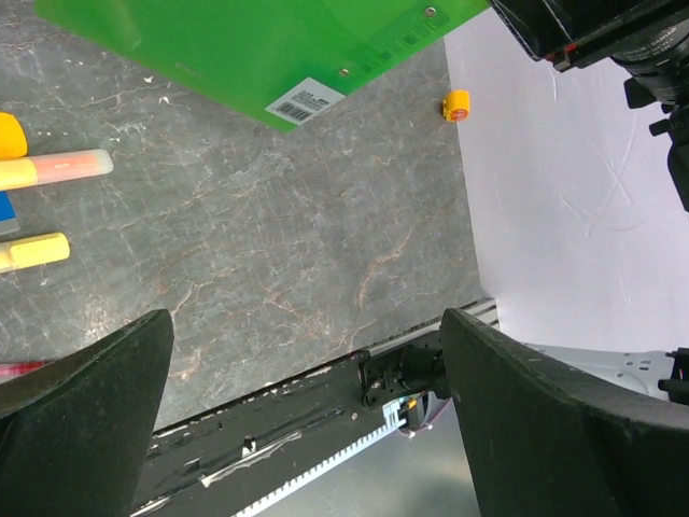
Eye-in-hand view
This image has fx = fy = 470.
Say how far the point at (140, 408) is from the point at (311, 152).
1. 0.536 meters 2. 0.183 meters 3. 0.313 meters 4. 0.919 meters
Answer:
1. 0.536 meters
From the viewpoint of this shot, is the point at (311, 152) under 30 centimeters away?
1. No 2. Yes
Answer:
1. No
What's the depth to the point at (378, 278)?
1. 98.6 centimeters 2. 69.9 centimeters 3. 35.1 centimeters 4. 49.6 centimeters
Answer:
2. 69.9 centimeters
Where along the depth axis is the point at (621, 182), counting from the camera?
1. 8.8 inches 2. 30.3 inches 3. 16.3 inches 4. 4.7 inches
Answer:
2. 30.3 inches
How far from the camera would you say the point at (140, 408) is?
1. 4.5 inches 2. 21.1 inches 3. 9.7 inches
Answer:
1. 4.5 inches
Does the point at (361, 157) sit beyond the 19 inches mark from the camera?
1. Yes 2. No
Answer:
1. Yes
